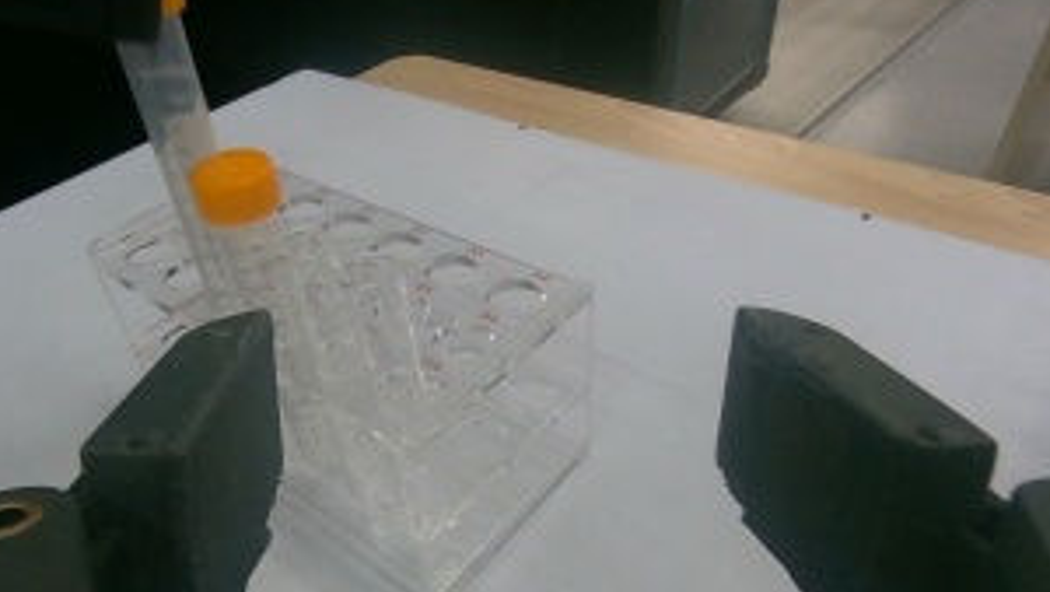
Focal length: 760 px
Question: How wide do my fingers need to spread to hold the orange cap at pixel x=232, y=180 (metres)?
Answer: 0.020 metres

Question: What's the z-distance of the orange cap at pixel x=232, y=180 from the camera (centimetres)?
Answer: 18.2 centimetres

